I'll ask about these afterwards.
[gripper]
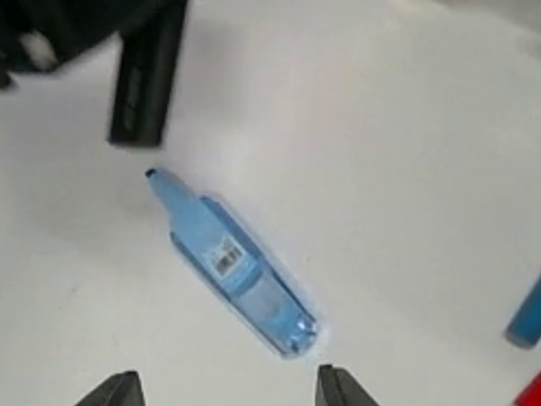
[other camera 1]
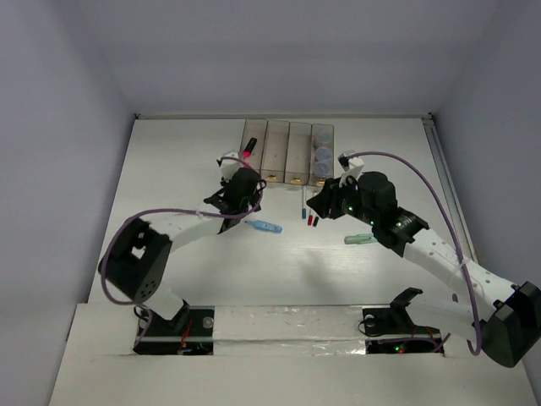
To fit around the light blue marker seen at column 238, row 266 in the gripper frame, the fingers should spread 2.6 centimeters.
